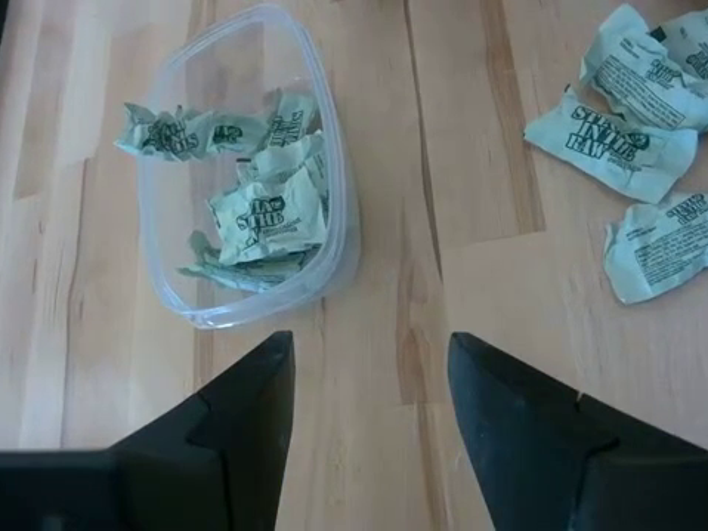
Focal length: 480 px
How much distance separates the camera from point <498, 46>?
222 mm
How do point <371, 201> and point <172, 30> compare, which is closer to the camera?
point <371, 201>
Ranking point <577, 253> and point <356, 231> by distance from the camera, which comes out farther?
point <356, 231>
